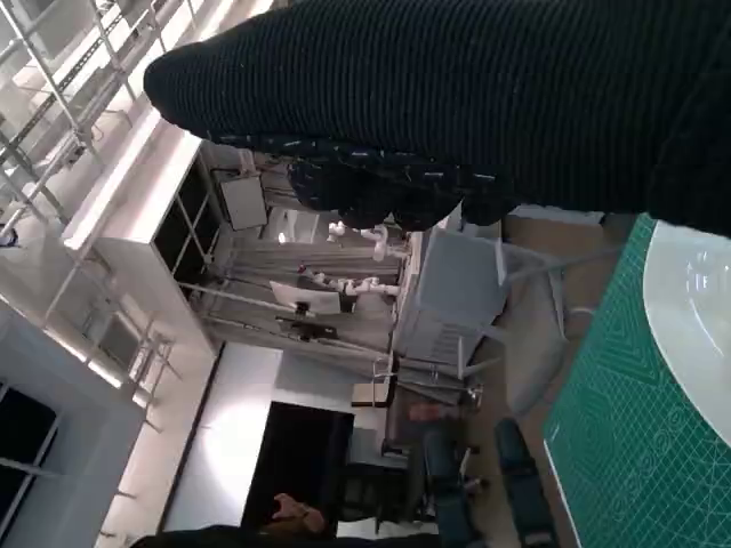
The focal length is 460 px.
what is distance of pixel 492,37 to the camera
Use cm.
Approximately 6.4 cm
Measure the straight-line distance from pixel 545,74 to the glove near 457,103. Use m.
Approximately 0.012 m
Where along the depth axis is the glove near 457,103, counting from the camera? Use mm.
Approximately 68 mm
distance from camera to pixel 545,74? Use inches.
Approximately 2.4 in
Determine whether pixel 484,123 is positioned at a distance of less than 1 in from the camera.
No
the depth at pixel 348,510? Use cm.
Approximately 293.0 cm
